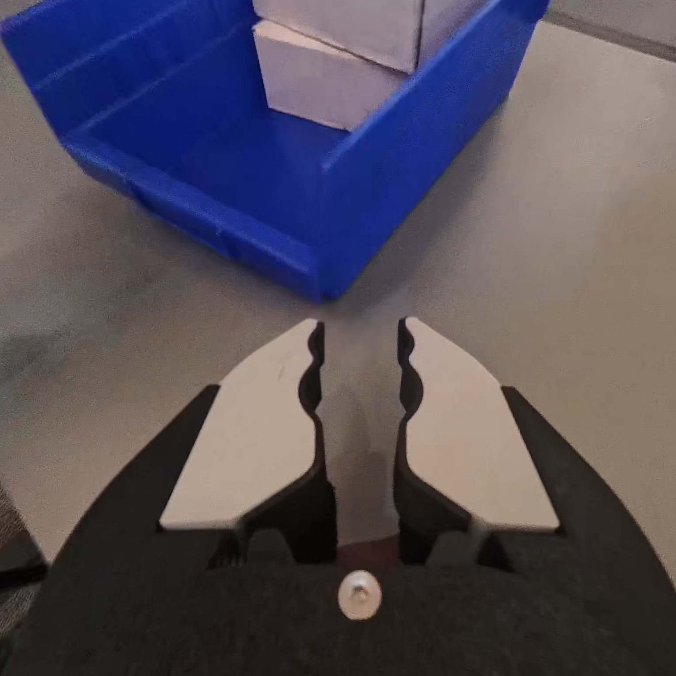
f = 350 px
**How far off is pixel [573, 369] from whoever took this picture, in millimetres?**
185

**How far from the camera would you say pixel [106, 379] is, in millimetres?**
215

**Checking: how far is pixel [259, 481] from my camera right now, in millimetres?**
69

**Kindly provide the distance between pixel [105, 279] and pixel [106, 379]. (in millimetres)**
76

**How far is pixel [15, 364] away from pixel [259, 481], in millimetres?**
236

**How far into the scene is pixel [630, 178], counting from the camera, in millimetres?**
246

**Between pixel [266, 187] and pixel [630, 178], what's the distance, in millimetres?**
268

